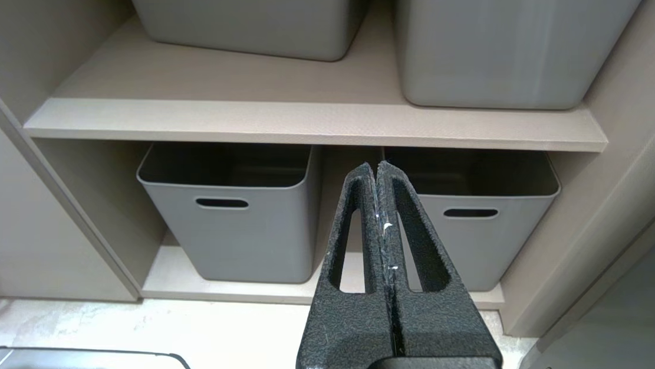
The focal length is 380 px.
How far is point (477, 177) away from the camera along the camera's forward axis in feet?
2.533

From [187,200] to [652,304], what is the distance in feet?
1.854

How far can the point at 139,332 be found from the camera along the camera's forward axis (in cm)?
71.2

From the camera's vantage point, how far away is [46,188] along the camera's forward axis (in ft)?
1.669

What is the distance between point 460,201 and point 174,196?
396mm

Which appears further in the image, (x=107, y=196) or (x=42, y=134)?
(x=107, y=196)

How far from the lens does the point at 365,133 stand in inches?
17.18

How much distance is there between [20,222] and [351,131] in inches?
19.80

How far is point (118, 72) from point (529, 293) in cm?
69.8

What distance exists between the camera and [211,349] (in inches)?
27.05

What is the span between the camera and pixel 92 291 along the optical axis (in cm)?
71.3

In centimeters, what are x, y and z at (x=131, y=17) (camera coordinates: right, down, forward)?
(-33.3, -28.5, 66.2)

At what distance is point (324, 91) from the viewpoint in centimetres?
49.4

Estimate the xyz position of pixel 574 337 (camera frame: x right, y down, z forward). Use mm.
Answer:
(320, 198, 475)

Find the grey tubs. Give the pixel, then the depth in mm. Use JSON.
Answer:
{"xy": [230, 223], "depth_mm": 583}

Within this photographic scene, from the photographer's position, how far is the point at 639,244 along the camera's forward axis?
0.422 m

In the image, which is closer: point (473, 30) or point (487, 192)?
point (473, 30)

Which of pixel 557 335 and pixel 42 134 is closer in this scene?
pixel 42 134
